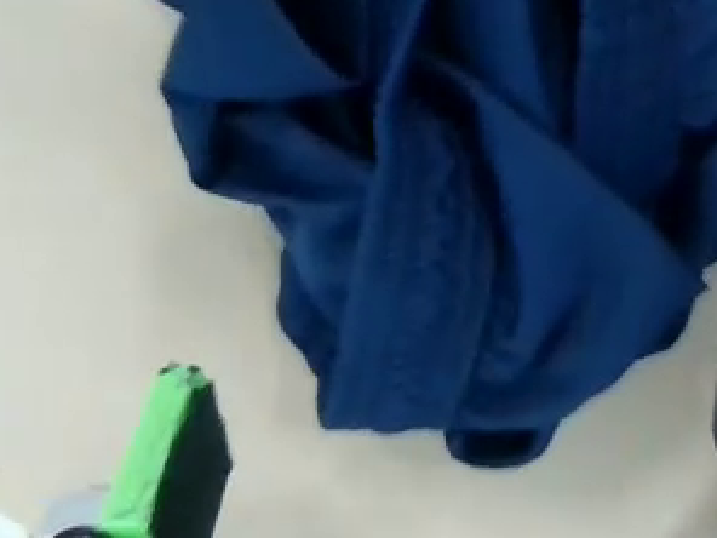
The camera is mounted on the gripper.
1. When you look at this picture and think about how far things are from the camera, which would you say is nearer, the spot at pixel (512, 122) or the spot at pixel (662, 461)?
spot at pixel (512, 122)
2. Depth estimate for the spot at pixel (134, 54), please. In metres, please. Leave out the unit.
0.297
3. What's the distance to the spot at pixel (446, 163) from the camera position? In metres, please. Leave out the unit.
0.208
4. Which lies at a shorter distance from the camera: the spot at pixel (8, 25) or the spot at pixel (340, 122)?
spot at pixel (340, 122)
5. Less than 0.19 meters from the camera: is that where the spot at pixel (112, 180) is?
no
